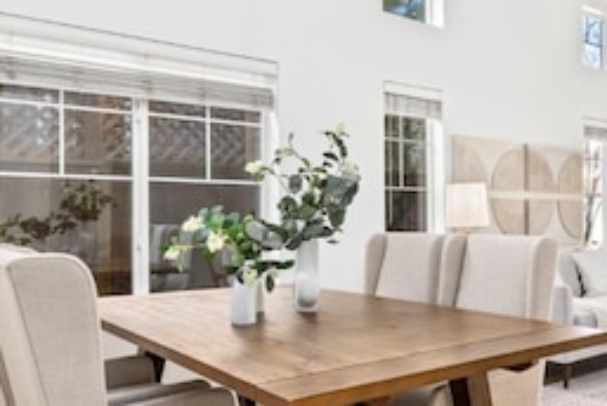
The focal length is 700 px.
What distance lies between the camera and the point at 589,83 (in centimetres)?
616

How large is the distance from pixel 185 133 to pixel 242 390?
9.29 ft

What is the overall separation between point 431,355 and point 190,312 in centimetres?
118

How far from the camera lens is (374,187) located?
4.89 metres

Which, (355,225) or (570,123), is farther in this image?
(570,123)

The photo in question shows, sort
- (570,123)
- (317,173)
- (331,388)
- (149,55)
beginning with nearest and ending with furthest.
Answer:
1. (331,388)
2. (317,173)
3. (149,55)
4. (570,123)

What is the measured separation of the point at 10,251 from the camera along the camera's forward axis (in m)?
1.74

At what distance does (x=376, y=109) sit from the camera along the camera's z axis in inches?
192

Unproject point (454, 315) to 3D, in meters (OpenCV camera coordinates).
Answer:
(0.55, 0.41, 2.48)

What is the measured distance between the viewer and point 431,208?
5.19m

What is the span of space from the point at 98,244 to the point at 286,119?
1.29 m

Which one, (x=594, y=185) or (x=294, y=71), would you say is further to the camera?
(x=594, y=185)

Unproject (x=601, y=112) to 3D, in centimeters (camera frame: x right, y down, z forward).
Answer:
(283, -88, 623)

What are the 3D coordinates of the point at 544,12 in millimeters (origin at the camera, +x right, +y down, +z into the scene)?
(2106, -1672, 5837)

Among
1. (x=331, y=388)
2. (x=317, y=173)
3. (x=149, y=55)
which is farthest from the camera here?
(x=149, y=55)

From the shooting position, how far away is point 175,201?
4.28m

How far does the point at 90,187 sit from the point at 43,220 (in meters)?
0.28

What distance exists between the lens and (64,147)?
3.99 meters

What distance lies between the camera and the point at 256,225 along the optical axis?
2.43 meters

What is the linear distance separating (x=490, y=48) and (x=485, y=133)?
697 mm

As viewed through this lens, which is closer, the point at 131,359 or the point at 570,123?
the point at 131,359

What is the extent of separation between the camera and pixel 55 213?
3.97 metres

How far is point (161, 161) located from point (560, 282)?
259 centimetres
